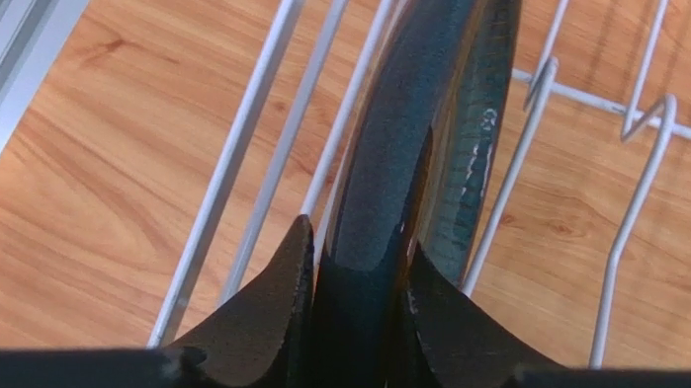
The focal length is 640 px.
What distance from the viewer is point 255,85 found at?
21.5cm

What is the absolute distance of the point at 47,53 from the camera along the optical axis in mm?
268

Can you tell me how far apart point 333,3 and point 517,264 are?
119mm

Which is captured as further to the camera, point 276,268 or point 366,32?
point 366,32

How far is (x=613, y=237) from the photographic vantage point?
9.16 inches

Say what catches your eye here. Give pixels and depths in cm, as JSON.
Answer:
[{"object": "teal plate", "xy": [429, 119], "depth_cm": 10.3}]

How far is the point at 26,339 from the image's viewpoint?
236mm

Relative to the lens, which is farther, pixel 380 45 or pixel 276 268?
pixel 380 45

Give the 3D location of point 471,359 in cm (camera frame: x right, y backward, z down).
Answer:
(1.4, -7.4, 1.9)

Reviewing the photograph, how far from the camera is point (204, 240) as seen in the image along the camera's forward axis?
0.773 feet

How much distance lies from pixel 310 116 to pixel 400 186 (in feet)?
0.462

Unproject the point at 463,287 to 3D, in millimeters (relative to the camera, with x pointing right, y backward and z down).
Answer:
(42, -228, 33)

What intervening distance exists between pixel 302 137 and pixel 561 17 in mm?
108

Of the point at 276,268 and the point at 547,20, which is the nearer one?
the point at 276,268

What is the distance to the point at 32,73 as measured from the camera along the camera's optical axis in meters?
0.272

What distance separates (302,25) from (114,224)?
10.2 cm

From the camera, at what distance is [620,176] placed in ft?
0.768

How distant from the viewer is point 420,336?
0.273 feet
